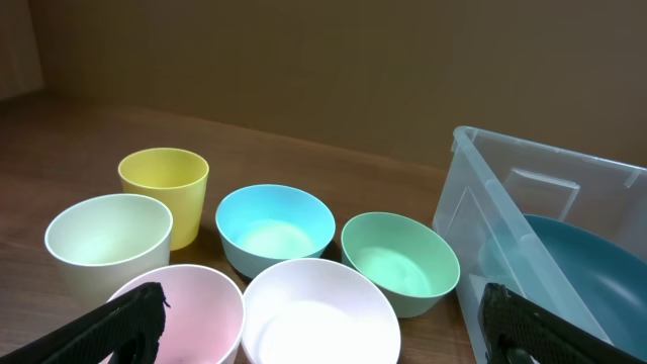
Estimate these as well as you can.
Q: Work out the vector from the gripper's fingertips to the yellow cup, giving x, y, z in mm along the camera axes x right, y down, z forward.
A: (-164, -44, 239)
